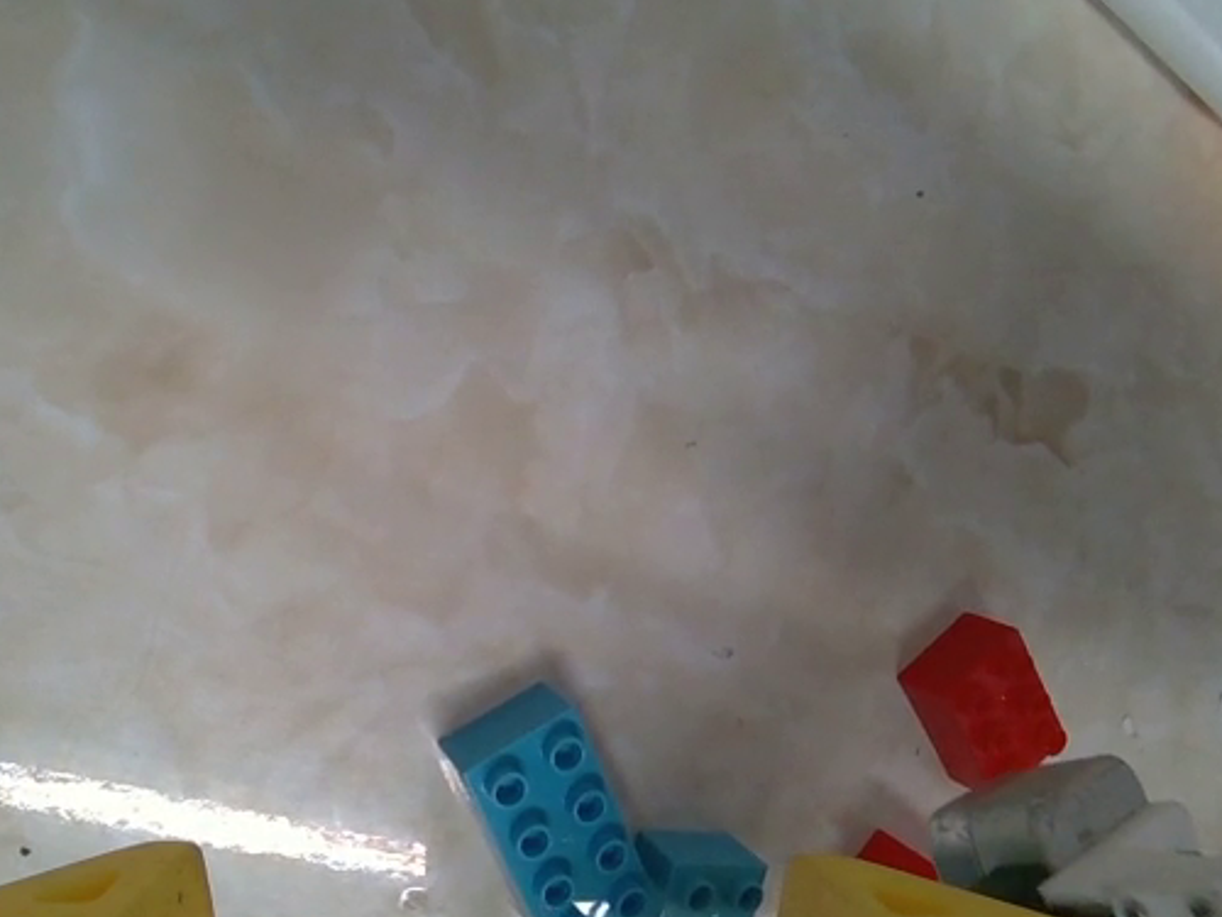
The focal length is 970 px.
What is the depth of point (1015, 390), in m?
0.29
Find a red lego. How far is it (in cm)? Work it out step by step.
Pixel: (976, 690)
Edges: (925, 727), (1034, 672)
Span in the image = sqrt((1034 - 925)^2 + (727 - 672)^2) = 122 px
Real span ≈ 3.5 cm
Distance from the camera = focal length * real span / span in the image = 970 * 3.5 / 122 = 27.8 cm
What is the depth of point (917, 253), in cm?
26.3
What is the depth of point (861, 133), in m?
0.25
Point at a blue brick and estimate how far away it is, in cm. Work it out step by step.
Pixel: (524, 759)
Edges: (494, 850), (612, 793)
Span in the image = sqrt((612 - 494)^2 + (850 - 793)^2) = 131 px
Real span ≈ 3.2 cm
Distance from the camera = focal length * real span / span in the image = 970 * 3.2 / 131 = 23.7 cm
